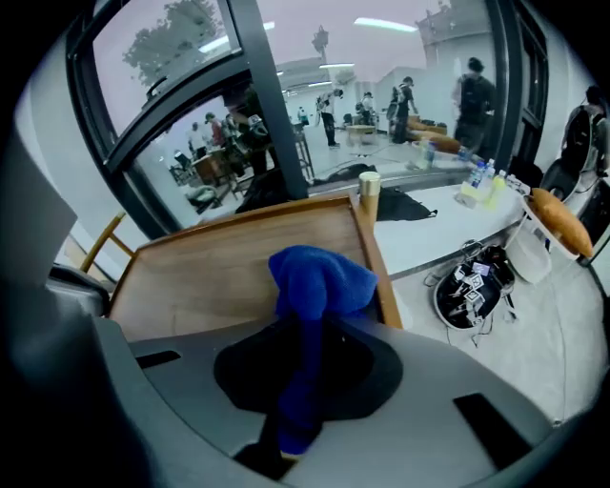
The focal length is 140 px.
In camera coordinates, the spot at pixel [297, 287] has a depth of 9.8 cm.
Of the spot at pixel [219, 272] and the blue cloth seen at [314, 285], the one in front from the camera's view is the blue cloth seen at [314, 285].
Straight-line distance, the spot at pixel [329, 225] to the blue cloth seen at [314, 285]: 10.1 cm.
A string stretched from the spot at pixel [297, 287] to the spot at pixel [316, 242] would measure 7.8 cm.
